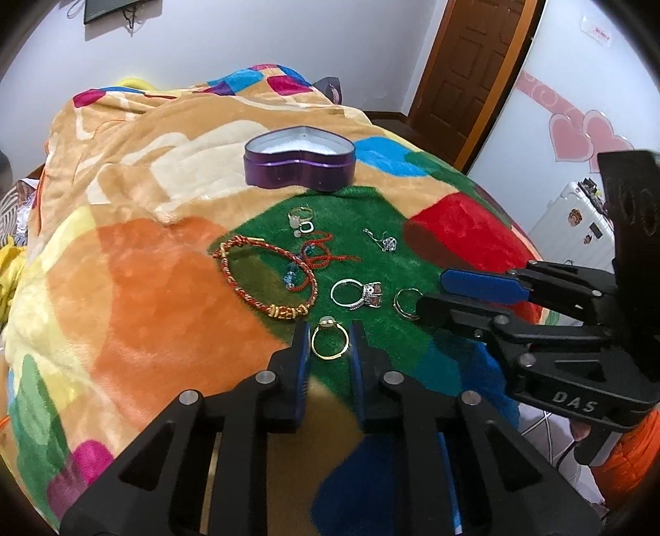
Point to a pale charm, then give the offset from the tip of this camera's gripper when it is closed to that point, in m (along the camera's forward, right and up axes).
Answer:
(301, 219), offset (0.059, -0.022, 0.070)

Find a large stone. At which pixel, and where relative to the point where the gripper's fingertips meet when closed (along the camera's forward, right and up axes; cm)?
(358, 294), offset (2.0, 1.7, 1.8)

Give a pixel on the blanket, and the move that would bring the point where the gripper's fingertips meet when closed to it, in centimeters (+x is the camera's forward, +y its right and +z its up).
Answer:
(165, 305), offset (-3.2, -7.6, 1.6)

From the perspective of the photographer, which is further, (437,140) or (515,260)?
(437,140)

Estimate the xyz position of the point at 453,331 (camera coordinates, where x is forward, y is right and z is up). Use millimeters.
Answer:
(113, 61, -33)

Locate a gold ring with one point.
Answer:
[329,341]

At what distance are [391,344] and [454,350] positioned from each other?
0.132 ft

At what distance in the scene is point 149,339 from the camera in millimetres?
87

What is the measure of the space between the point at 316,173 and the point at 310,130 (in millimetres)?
87

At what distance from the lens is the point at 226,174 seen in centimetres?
22.2

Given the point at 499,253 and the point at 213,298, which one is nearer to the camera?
the point at 213,298

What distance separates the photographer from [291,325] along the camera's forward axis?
0.129 meters

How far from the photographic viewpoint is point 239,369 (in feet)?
0.323

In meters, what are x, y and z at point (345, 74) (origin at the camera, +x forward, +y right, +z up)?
(1.389, 0.104, 1.323)

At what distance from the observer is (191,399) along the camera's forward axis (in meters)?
0.062

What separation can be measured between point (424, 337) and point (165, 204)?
0.727 feet

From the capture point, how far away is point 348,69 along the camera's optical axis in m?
1.355

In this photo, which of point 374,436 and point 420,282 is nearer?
point 374,436

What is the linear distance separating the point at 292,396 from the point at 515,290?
0.439 ft

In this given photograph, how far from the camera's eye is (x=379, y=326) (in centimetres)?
13.8

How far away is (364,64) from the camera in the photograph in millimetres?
1362
